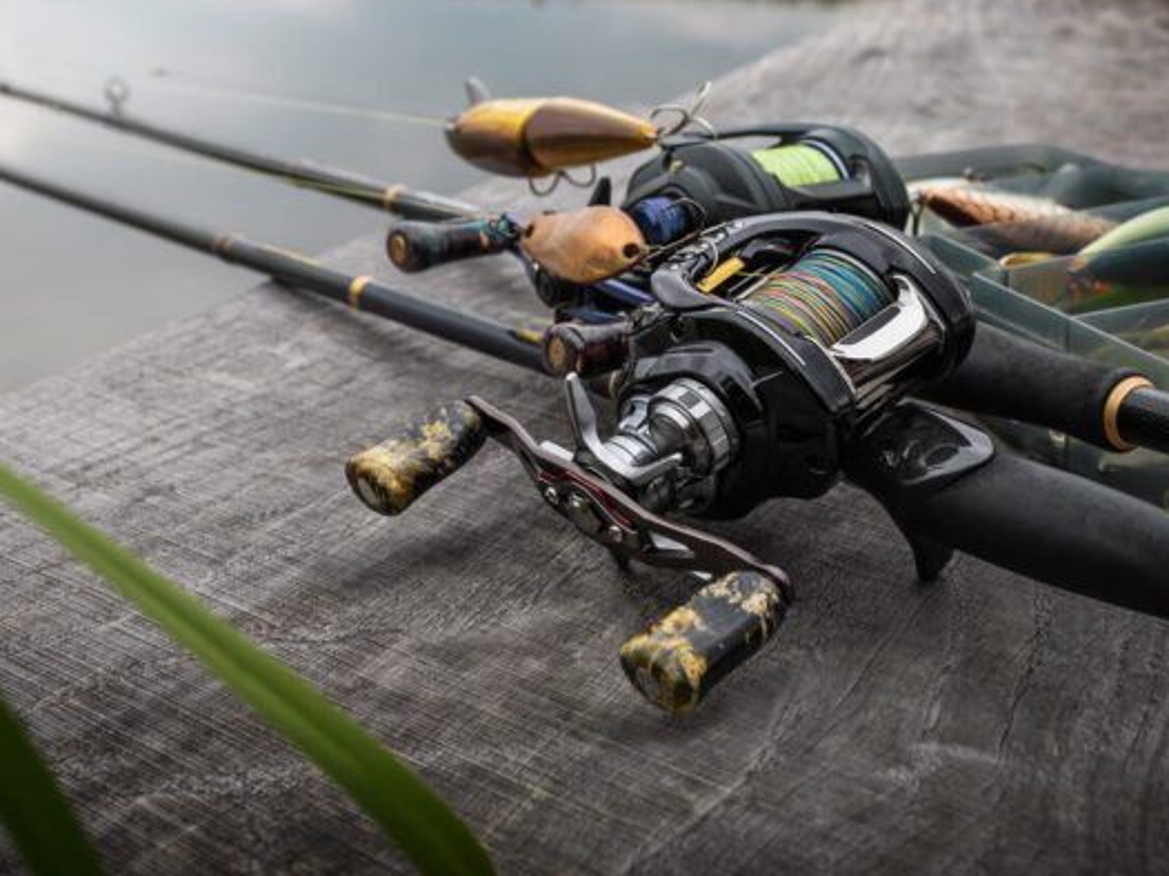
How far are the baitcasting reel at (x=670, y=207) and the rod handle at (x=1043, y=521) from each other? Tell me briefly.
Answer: About 5.5 inches.
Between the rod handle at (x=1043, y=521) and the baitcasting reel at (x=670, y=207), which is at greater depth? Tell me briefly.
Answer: Probably the baitcasting reel.
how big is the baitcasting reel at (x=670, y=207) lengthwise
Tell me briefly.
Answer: It comes to about 4.8 inches.
